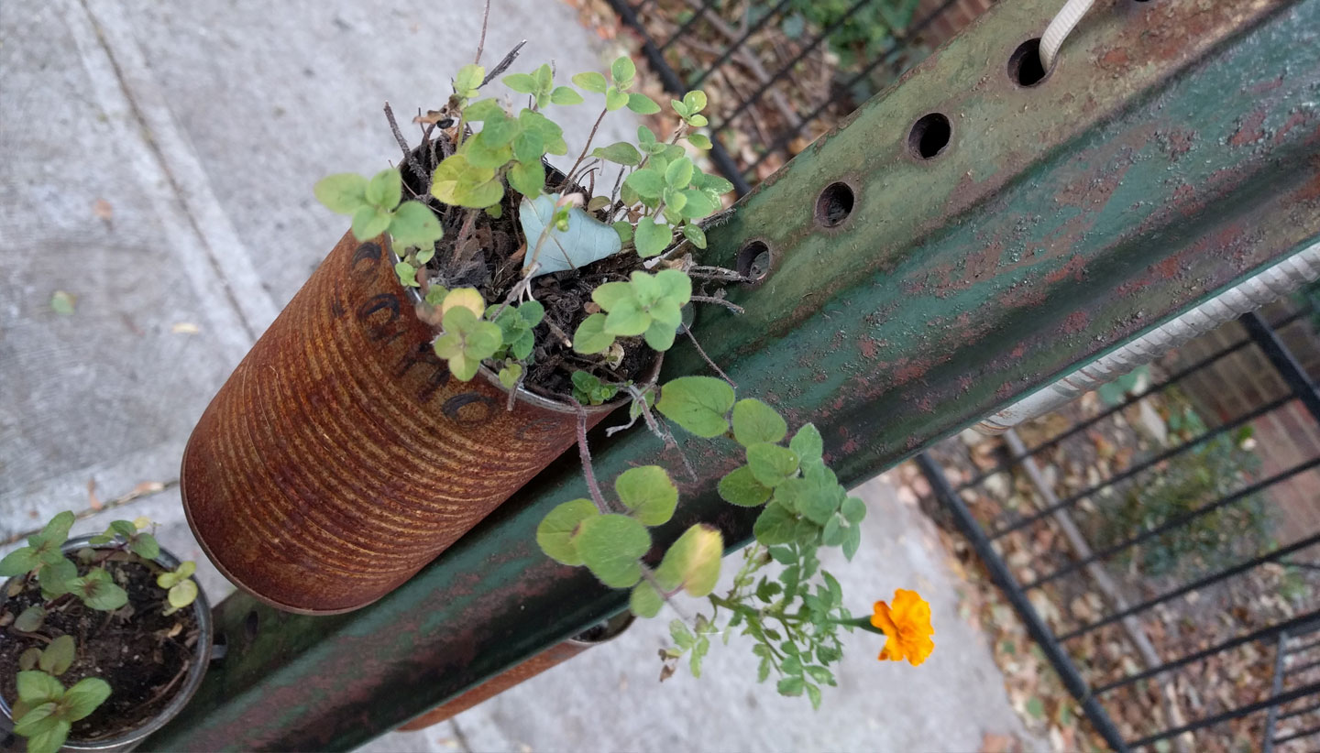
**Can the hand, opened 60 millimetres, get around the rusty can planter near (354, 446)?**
no

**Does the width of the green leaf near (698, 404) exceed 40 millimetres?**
no

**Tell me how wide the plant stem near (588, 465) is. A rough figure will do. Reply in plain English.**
The real-world width of the plant stem near (588, 465) is close to 2 millimetres.

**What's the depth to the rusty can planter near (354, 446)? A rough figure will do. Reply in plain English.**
The depth of the rusty can planter near (354, 446) is 269 millimetres.

